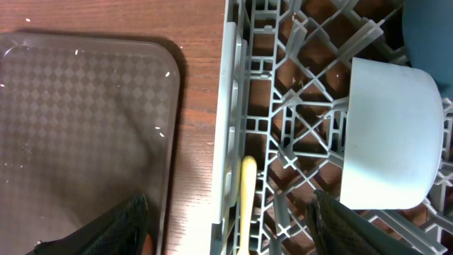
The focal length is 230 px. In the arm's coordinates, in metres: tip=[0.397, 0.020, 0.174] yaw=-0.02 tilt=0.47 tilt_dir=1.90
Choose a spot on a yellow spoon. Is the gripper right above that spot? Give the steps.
Yellow spoon: at (249, 163)
Going straight down, the gripper lands at: (249, 161)
Error right in the image ≈ 0.000 m
Error up in the image ≈ -0.001 m
Image right, in the arm's axes = (cos(yaw), sin(yaw)) = (cos(-0.02), sin(-0.02)) = (1.000, -0.020)
Image up, in the arm's axes = (-sin(yaw), cos(yaw)) = (0.020, 1.000)
Move = error right × image right + error up × image up = 0.000 × (1.000, -0.020) + (-0.001) × (0.020, 1.000) = (0.000, -0.001) m
New position = tip + move = (0.397, 0.020) + (0.000, -0.001) = (0.397, 0.019) m
Length of the move = √(0.000² + (-0.001)²) = 0.001 m
Lined up (within 0.02 m)? 0.001 < 0.02, so yes
